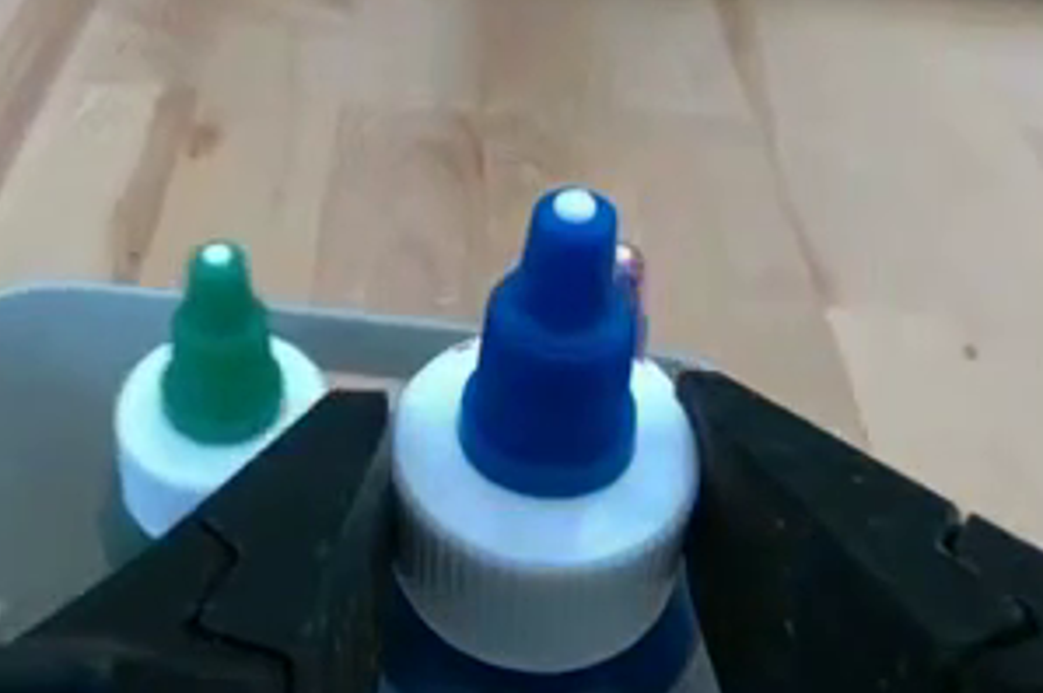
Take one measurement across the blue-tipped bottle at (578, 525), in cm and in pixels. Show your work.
Physical size: about 2.3 cm
Opposite edges: (401, 512), (680, 533)
Size in pixels = sqrt((680 - 401)^2 + (533 - 512)^2) = 280 px
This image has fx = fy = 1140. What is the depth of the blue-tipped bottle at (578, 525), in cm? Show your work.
Distance from the camera = focal length * physical size / size in pixels = 1140 * 2.3 / 280 = 9.4 cm
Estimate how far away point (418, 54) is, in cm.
40.1
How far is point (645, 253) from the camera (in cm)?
32.7
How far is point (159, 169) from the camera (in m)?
0.341
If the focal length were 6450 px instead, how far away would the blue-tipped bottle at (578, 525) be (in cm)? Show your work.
Distance from the camera = focal length * physical size / size in pixels = 6450 * 2.3 / 280 = 53.0 cm
